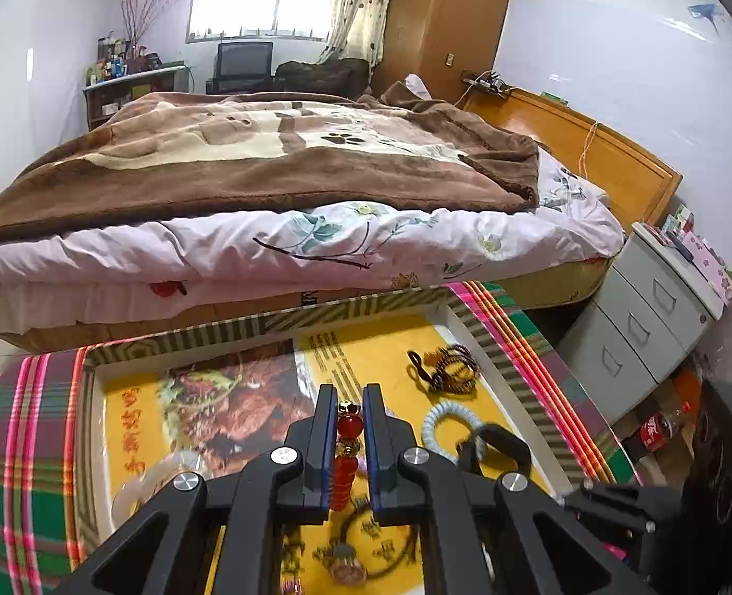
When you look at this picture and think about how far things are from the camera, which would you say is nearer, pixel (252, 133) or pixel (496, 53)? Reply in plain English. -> Going with pixel (252, 133).
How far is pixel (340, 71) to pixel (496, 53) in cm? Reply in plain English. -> That's roughly 112.0 cm.
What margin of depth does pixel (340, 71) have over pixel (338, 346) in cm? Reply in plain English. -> Pixel (340, 71) is farther by 163.4 cm.
